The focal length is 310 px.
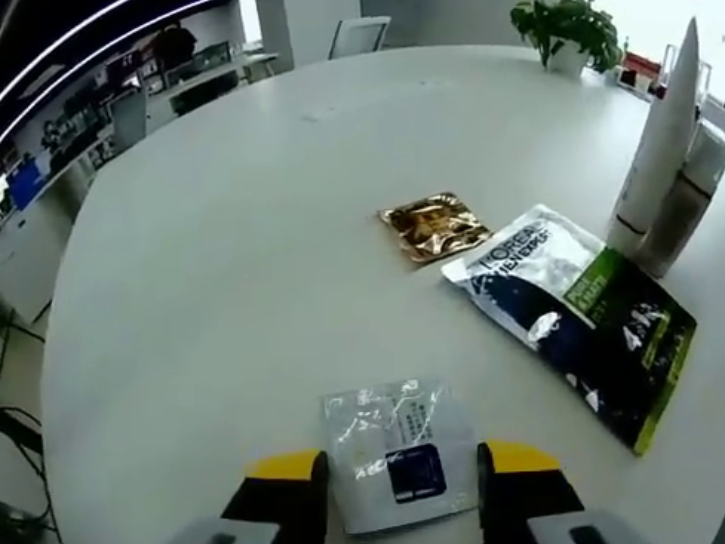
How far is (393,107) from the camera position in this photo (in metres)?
0.404

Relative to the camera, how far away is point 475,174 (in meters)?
0.256

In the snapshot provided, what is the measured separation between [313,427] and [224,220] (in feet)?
0.668

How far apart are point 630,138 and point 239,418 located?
0.604m

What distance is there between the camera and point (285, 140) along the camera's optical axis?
36.8cm

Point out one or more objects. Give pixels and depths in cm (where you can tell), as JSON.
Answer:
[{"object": "round white table", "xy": [218, 246], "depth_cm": 23.6}, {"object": "small clear sachet", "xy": [392, 454]}, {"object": "smaller white bottle", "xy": [688, 202]}, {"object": "gold foil sachet", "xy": [433, 226], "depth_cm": 21.3}, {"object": "white tube", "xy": [657, 135]}, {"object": "potted plant", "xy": [561, 24]}]

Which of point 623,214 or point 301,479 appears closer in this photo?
point 301,479

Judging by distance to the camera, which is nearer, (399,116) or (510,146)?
(510,146)

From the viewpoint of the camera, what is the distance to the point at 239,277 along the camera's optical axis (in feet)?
0.680

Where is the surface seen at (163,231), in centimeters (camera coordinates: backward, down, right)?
(-27.4, -4.6, -20.6)

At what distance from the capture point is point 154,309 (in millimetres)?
202

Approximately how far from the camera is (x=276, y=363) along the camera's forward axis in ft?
0.519

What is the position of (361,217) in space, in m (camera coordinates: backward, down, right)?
(-0.231, -0.041, -0.002)

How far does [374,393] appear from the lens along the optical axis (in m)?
0.132

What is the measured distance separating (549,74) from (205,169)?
0.868 metres

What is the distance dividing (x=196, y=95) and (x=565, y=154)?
328.2 centimetres

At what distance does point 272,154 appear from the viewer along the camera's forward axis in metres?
0.342

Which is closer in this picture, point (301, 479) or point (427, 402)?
point (301, 479)
